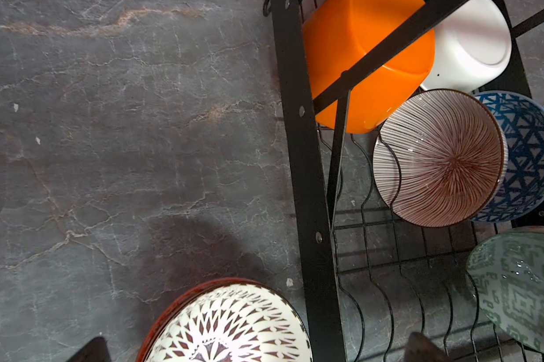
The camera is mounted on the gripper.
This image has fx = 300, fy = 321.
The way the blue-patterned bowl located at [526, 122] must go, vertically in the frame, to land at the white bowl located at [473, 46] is up.
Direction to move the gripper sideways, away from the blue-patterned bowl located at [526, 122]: left.
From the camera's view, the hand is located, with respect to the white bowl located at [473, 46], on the left.
